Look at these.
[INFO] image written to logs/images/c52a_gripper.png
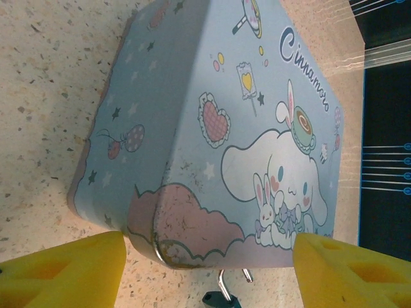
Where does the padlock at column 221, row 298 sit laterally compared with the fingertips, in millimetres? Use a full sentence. The side offset from the fingertips to the padlock at column 221, row 298 works out to 8 millimeters right.
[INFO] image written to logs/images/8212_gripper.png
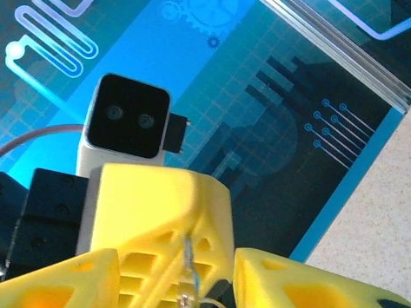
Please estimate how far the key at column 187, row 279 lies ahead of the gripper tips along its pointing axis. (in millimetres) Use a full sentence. Moving straight along its axis, the tool tip reaches the level of the key at column 187, row 279 after 10 millimeters.
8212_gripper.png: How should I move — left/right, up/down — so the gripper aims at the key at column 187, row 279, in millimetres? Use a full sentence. In the wrist camera view, aligning the jaws with the key at column 187, row 279 takes a move of 4 millimeters right and 17 millimeters down.
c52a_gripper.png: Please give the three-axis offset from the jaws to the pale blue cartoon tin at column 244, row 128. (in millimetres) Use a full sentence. Expressed in the hand's own frame, the displacement to the pale blue cartoon tin at column 244, row 128 is 14 millimeters right, 34 millimeters up and 32 millimeters forward.
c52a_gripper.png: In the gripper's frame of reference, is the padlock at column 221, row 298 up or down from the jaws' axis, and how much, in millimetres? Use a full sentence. Viewed through the wrist-mounted camera, the padlock at column 221, row 298 is displaced vertically from the gripper's boresight by 74 millimeters down.
